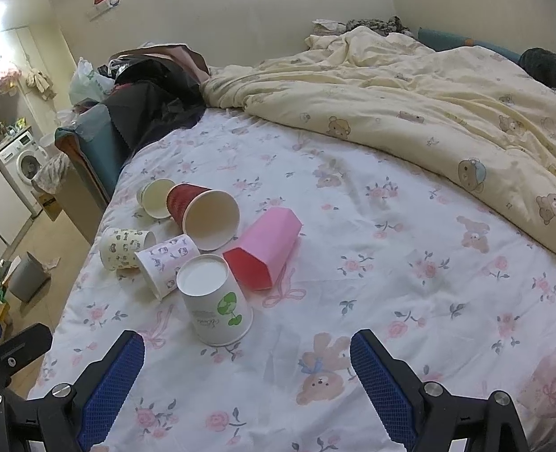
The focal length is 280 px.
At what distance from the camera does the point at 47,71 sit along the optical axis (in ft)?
6.433

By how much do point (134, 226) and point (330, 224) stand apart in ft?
1.129

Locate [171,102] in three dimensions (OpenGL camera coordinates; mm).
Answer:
(-449, 557, -1064)

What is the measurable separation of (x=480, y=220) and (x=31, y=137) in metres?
3.389

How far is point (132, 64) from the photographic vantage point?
97.7cm

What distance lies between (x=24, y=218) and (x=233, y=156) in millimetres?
2627

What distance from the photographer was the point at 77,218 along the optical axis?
881 mm

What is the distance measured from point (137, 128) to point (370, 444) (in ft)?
2.983

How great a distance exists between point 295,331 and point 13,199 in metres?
2.890

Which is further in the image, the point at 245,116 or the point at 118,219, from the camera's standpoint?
the point at 245,116

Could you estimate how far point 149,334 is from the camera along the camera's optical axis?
0.285 meters

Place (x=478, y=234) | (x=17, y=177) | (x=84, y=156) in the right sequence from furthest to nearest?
(x=17, y=177) → (x=84, y=156) → (x=478, y=234)

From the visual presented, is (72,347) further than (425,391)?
Yes

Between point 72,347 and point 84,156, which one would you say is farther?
point 84,156

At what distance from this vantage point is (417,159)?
1.396 feet

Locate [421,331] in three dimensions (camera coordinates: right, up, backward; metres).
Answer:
(0.151, -0.102, -0.240)

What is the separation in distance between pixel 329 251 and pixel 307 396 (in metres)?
0.186

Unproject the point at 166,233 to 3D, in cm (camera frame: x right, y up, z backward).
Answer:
(-18.6, -1.0, -43.5)

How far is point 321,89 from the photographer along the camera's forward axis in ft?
1.968

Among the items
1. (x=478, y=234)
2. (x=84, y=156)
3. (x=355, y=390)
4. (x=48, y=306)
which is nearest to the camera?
(x=355, y=390)

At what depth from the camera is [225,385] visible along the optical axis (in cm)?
23.3

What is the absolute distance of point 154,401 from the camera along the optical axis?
21.8cm

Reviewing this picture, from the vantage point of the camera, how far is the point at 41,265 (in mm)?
1190
